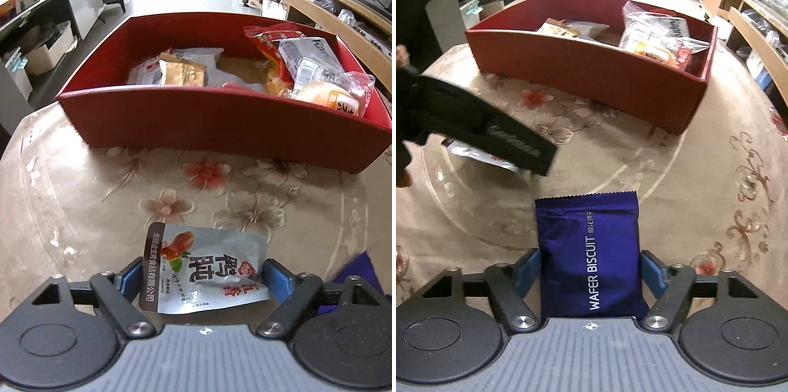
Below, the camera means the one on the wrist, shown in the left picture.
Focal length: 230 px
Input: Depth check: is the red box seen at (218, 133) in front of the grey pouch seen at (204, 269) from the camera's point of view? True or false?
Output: False.
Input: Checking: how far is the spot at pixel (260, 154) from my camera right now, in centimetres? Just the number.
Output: 18.0
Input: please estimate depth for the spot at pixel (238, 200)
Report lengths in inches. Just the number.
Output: 6.7
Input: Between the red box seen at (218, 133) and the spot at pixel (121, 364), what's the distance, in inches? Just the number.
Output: 6.1
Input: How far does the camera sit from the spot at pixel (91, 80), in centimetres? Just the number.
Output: 17.6
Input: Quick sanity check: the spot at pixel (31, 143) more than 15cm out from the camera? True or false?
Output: True.
